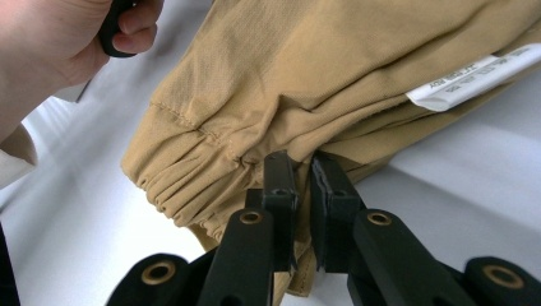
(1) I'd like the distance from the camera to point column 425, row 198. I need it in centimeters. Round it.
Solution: 10 centimeters
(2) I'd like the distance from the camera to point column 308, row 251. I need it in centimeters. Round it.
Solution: 9 centimeters
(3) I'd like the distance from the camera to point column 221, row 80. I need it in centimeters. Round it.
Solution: 11 centimeters
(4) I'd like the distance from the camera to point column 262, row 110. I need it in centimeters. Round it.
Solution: 10 centimeters
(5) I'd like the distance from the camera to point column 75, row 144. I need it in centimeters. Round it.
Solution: 25 centimeters
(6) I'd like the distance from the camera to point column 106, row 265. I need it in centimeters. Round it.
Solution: 18 centimeters
